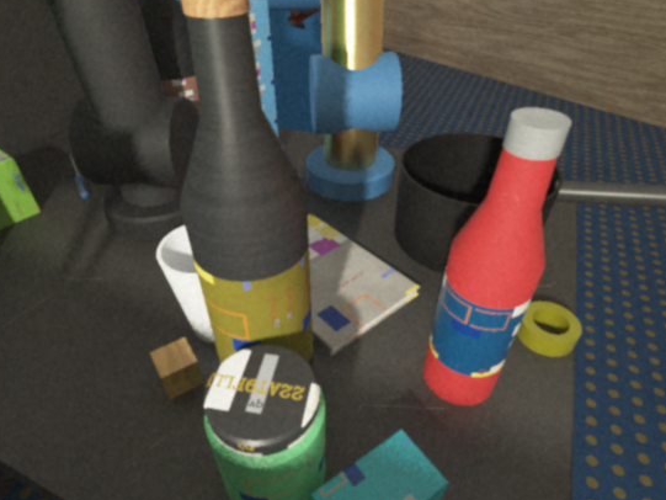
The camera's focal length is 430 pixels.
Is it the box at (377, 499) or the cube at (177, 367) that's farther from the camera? I'd go with the cube.
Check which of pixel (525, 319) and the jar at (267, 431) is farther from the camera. I think pixel (525, 319).
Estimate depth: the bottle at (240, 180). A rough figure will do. 9 inches or so.
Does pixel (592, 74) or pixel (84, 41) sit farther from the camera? Pixel (592, 74), it's more distant.
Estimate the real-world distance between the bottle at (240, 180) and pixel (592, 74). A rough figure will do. roughly 111 inches
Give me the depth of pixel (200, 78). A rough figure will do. Maybe 8 inches.
